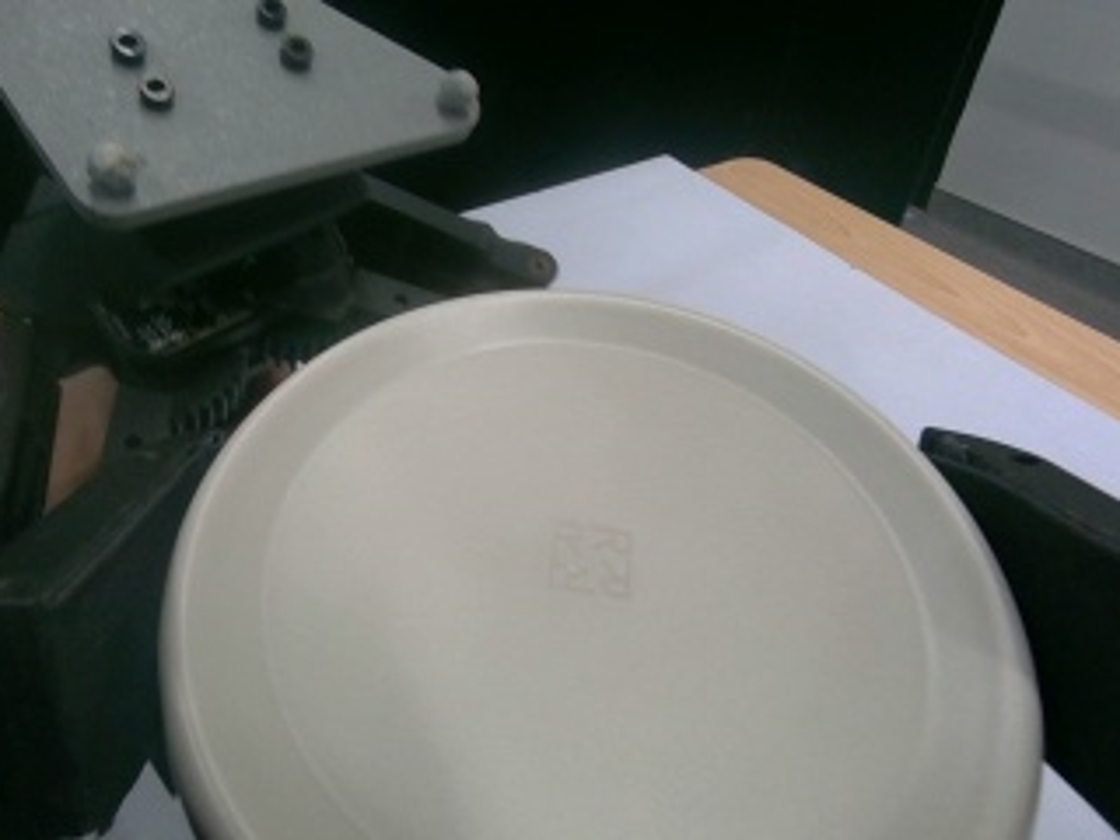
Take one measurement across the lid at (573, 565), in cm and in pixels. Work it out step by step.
Physical span ~ 7.8 cm
Edge pixels: (173, 565), (992, 565)
Span in the image = 992 - 173 = 819 px
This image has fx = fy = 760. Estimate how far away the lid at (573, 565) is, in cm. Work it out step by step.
Distance from the camera = focal length * physical span / span in the image = 760 * 7.8 / 819 = 7.2 cm
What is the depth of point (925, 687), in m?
0.07
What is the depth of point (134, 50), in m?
0.10
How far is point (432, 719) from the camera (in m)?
0.06
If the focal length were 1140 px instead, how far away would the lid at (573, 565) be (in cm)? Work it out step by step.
Distance from the camera = focal length * physical span / span in the image = 1140 * 7.8 / 819 = 10.9 cm
